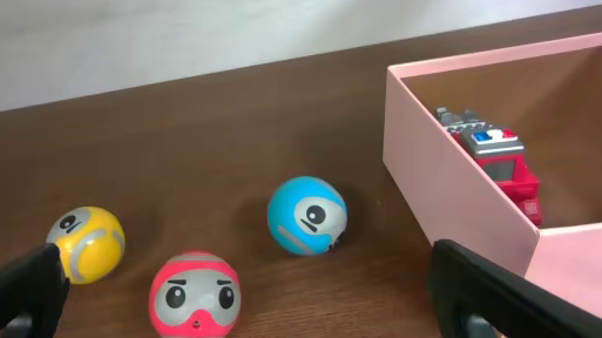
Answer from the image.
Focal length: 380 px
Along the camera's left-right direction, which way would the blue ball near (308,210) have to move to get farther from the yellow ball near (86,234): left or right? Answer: right
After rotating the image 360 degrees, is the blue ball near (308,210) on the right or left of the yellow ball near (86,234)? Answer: right
